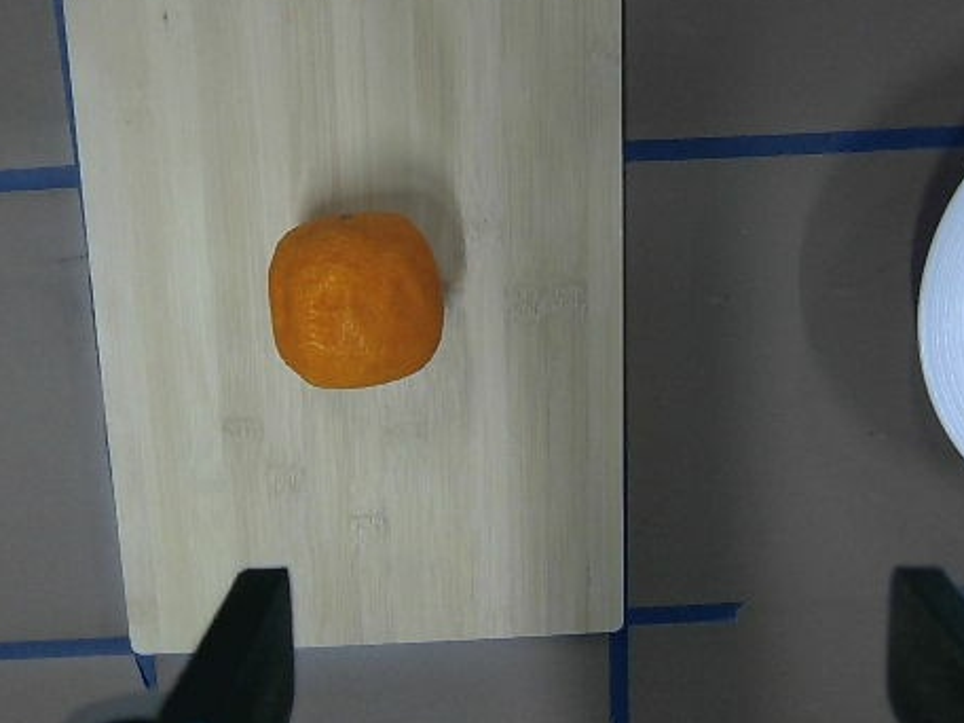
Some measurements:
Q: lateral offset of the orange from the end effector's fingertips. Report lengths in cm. left by 7.1 cm
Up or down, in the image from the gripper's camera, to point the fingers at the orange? up
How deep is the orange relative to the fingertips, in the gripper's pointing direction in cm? 22.0 cm
